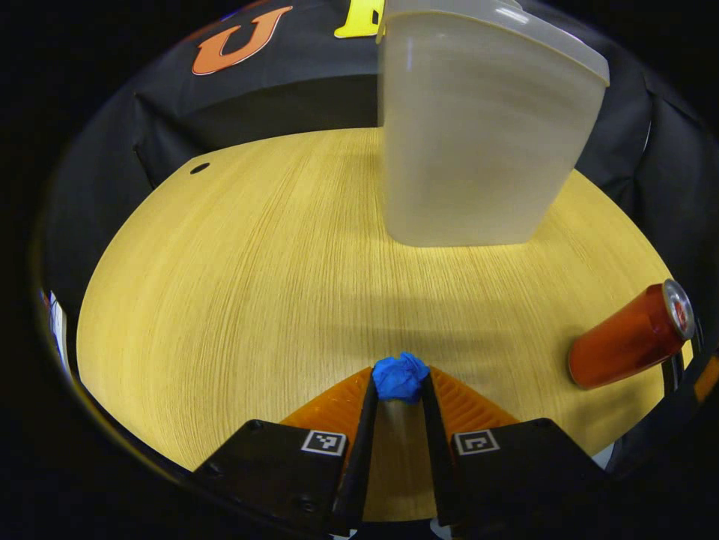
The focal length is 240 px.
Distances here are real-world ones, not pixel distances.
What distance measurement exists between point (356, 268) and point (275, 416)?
14.8cm

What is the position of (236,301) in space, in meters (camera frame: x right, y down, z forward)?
(-0.109, 0.029, 0.188)

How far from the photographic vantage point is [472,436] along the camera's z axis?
0.057 meters

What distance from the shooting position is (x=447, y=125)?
11.4cm

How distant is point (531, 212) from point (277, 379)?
260 mm

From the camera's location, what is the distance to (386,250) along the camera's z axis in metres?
0.215

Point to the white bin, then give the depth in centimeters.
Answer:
(477, 135), 11.6 centimeters

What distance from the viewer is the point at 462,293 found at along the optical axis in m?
0.179

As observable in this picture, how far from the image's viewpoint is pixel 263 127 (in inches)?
18.47

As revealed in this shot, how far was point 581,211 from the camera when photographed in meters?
0.244

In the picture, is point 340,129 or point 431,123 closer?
point 431,123

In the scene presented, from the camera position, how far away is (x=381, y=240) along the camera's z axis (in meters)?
0.224

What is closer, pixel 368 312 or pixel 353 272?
pixel 368 312

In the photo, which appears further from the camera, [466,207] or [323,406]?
[466,207]

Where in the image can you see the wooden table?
(241, 285)

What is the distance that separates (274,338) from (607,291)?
33.8 centimetres

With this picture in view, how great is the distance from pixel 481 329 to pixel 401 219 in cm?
12.0

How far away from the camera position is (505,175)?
0.140 meters

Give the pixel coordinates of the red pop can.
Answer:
(630, 337)

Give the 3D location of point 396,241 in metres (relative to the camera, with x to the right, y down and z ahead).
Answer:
(0.034, -0.031, 0.220)

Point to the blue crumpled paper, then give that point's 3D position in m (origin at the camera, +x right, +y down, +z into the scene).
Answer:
(400,376), at (0.021, 0.071, 0.126)
